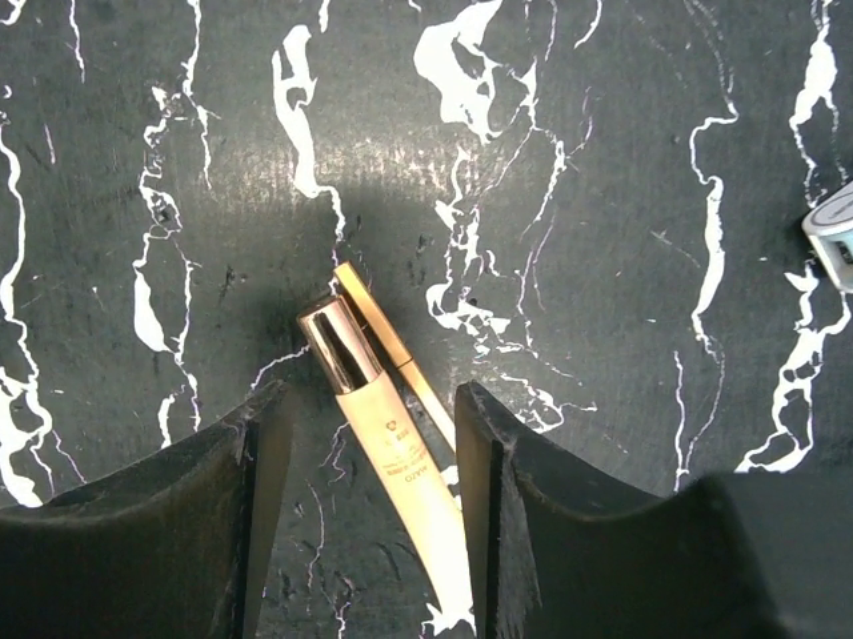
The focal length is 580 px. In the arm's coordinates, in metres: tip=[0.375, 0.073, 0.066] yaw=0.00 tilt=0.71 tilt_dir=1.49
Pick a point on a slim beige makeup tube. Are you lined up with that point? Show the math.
Slim beige makeup tube: pixel (369, 402)
Where the gripper would land if lowered straight down: (367, 360)
Gap right in the picture ~ 0.001 m
Gap up in the picture ~ -0.014 m
Picture right, in the arm's axes = (cos(yaw), sin(yaw)) = (cos(0.00), sin(0.00)) = (1.000, 0.000)
Picture up, in the arm's axes = (-sin(yaw), cos(yaw)) = (0.000, 1.000)
Move = gap right * picture right + gap up * picture up = 0.001 * (1.000, 0.000) + (-0.014) * (0.000, 1.000) = (0.001, -0.014) m
Goal = tip + move = (0.375, 0.073) + (0.001, -0.014) = (0.376, 0.059) m
Length of the move = sqrt(0.001**2 + (-0.014)**2) = 0.014 m
Lined up (within 0.02 m)? 0.014 < 0.02, so yes
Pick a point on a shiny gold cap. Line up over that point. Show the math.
Shiny gold cap: pixel (339, 345)
Where the gripper would land if lowered straight down: (367, 360)
Gap right in the picture ~ -0.008 m
Gap up in the picture ~ 0.006 m
Picture right, in the arm's axes = (cos(yaw), sin(yaw)) = (cos(0.00), sin(0.00)) = (1.000, 0.000)
Picture up, in the arm's axes = (-sin(yaw), cos(yaw)) = (0.000, 1.000)
Move = gap right * picture right + gap up * picture up = -0.008 * (1.000, 0.000) + 0.006 * (0.000, 1.000) = (-0.008, 0.006) m
Goal = tip + move = (0.375, 0.073) + (-0.008, 0.006) = (0.367, 0.079) m
Length of the move = sqrt((-0.008)**2 + 0.006**2) = 0.010 m
Lined up to begin with (within 0.02 m)? 0.010 < 0.02, so yes
